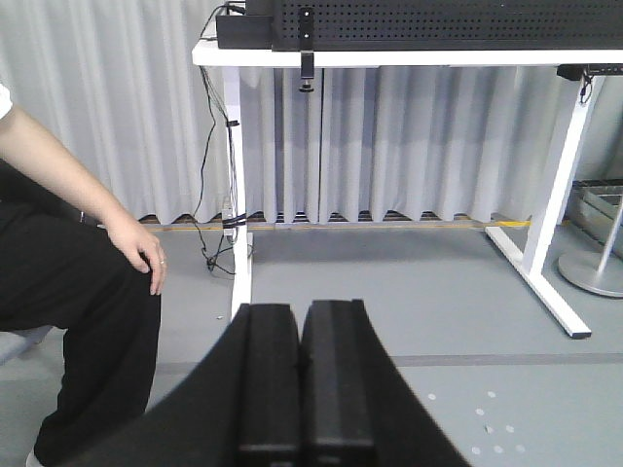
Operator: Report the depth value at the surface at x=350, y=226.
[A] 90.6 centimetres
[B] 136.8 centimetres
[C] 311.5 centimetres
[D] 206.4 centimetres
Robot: [D] 206.4 centimetres
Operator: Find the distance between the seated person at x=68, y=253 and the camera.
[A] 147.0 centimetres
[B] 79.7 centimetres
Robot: [B] 79.7 centimetres
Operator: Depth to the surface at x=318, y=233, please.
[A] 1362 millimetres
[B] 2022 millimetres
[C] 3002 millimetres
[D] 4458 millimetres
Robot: [B] 2022 millimetres
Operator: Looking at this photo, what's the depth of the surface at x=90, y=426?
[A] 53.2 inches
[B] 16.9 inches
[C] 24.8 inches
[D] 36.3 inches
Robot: [D] 36.3 inches
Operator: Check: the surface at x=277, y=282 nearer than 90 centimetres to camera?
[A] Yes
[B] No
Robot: [B] No
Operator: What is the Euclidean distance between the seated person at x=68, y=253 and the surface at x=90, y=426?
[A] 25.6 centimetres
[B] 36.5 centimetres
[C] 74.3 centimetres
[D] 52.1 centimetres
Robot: [B] 36.5 centimetres
